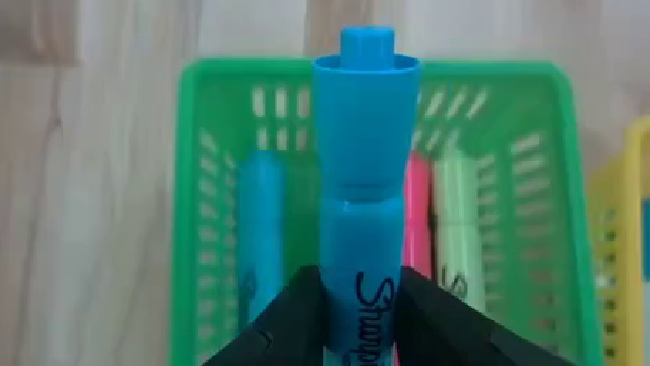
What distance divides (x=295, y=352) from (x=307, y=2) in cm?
16.7

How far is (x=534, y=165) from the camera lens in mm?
147

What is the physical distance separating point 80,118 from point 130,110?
20mm

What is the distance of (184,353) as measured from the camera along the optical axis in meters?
0.112

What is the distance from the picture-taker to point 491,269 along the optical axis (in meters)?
0.165

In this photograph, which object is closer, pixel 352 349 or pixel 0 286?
pixel 352 349

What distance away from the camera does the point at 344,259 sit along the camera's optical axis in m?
0.085

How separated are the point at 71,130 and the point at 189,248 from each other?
0.317 feet

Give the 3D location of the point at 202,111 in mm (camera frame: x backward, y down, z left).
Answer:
(-133, -20, 35)

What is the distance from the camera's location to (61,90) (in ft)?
0.600

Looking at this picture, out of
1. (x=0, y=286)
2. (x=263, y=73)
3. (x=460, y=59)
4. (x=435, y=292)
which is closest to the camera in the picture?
(x=435, y=292)

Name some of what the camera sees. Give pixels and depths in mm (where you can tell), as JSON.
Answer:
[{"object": "small green mesh basket", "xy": [212, 201]}, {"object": "blue plastic marker pen", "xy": [364, 215], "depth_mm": 82}]

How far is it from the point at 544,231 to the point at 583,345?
3.4 centimetres

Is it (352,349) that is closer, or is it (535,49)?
(352,349)

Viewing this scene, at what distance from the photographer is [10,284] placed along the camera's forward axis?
0.549 ft

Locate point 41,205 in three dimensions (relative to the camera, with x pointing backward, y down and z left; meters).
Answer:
(-0.174, 0.009, 0.109)

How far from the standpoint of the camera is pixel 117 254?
0.172 meters

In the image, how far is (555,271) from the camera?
0.448 feet
